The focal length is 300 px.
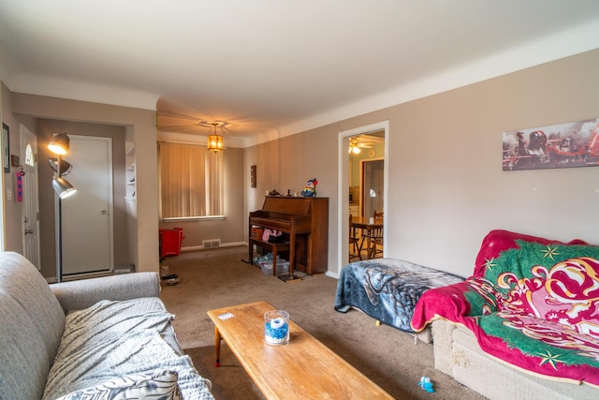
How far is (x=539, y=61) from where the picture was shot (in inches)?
94.3

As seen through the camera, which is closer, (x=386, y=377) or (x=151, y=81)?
(x=386, y=377)

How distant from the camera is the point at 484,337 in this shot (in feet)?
5.81

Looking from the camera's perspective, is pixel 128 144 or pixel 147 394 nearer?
pixel 147 394

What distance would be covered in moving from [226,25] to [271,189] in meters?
3.93

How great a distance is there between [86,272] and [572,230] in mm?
5638

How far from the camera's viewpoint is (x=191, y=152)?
20.7 ft

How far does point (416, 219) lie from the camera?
335cm

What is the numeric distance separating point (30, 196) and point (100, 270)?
1.47 metres

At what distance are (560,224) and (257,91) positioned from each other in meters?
3.18

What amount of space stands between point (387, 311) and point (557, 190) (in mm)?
1647

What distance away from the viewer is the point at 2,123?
2.63 meters

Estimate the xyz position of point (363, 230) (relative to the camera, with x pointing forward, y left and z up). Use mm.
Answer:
(5773, -1219, -587)

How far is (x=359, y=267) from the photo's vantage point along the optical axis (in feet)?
10.2

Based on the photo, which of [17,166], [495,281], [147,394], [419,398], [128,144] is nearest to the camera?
[147,394]

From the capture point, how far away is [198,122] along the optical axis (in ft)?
16.9

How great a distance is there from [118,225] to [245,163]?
3.05m

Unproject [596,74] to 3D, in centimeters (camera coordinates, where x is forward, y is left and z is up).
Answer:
(212, -208, 88)

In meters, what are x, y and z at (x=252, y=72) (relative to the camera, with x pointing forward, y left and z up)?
(3.05, 0.48, 1.28)

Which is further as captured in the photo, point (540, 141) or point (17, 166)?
point (17, 166)

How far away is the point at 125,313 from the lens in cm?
195

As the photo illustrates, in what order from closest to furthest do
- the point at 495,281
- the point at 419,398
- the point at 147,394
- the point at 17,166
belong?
1. the point at 147,394
2. the point at 419,398
3. the point at 495,281
4. the point at 17,166

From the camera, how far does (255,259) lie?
518 cm
